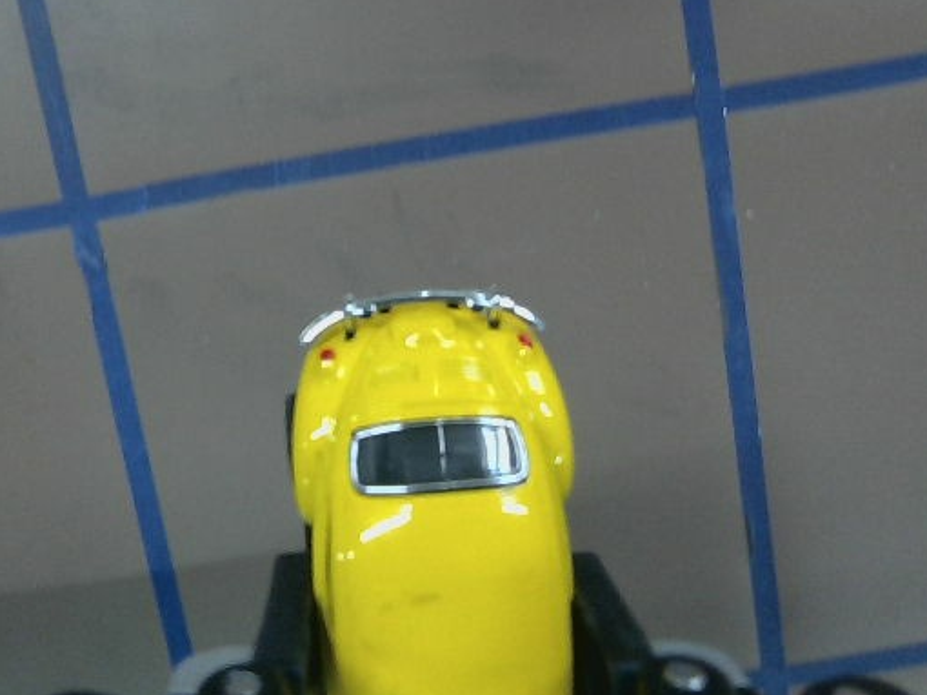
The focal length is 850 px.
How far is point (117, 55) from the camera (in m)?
0.314
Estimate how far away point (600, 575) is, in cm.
14.4
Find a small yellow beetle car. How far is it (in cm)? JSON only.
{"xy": [433, 437], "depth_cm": 12.8}
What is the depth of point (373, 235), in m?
0.321
